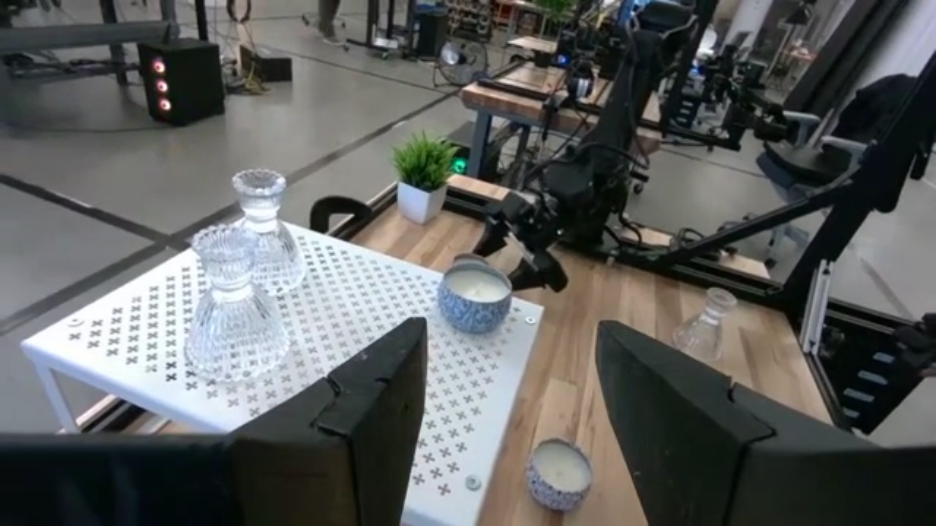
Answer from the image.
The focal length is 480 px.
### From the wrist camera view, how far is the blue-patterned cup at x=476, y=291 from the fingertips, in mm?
282 mm

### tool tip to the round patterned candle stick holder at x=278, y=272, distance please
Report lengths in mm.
360 mm

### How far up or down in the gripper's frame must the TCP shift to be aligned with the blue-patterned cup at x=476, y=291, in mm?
down 97 mm

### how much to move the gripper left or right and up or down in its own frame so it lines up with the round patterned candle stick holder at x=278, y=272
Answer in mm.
left 182 mm, down 93 mm

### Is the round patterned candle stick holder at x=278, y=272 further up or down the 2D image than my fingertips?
up

